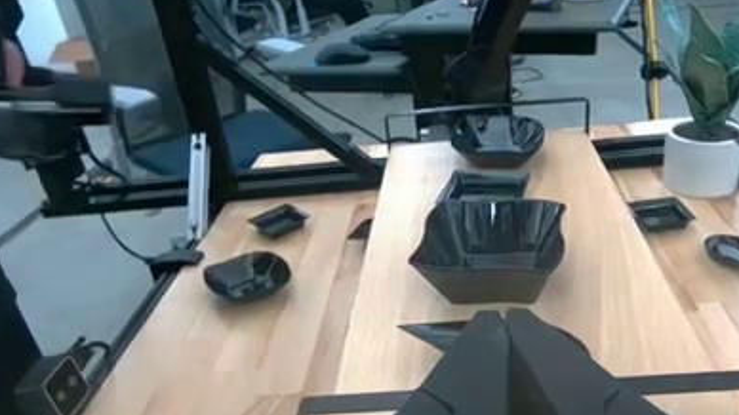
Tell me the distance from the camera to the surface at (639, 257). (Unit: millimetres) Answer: 389 mm.
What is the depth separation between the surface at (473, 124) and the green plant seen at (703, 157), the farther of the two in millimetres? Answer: The green plant seen at (703, 157) is 144 mm farther back.
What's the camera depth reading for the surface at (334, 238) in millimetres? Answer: I'd say 786 mm.
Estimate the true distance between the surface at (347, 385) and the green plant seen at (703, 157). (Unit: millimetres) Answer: Just about 596 mm.
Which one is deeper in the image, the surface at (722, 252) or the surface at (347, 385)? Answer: I'd go with the surface at (722, 252).
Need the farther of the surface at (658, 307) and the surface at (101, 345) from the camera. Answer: The surface at (101, 345) is further away.
